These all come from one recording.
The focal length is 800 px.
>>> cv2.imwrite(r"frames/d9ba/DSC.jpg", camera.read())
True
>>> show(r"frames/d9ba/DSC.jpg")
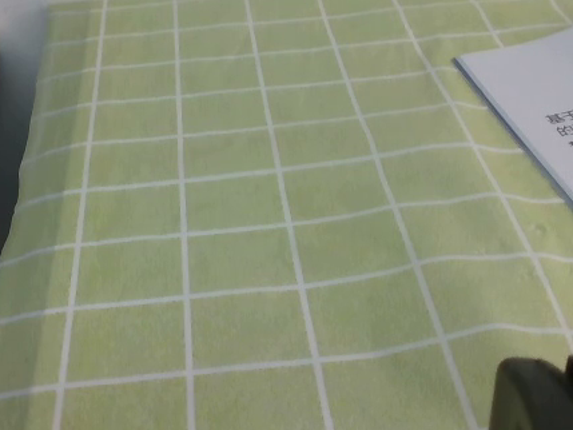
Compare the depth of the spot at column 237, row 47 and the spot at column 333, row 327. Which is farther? The spot at column 237, row 47
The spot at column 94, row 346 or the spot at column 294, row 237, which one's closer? The spot at column 94, row 346
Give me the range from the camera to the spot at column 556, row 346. 330 millimeters
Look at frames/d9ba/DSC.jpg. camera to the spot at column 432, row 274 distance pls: 364 millimeters
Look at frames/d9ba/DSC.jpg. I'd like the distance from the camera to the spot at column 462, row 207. 399 millimeters
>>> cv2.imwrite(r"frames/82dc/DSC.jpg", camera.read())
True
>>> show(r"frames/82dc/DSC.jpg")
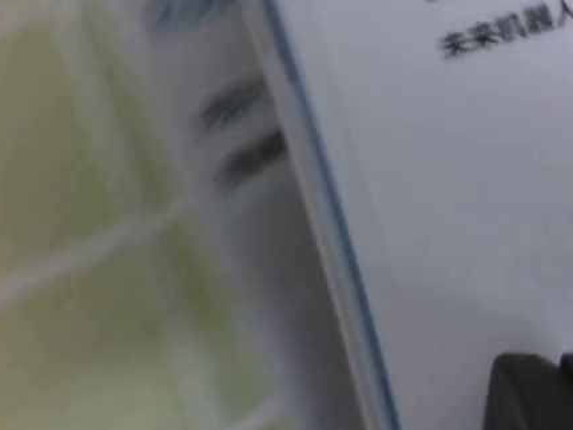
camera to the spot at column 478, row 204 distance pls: 120 millimeters
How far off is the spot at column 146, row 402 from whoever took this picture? 170 millimeters
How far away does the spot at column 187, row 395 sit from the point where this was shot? 175 millimeters
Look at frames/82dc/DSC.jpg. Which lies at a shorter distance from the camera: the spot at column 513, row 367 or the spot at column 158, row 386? The spot at column 513, row 367
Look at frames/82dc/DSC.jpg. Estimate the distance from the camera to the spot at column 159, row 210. 182 millimeters
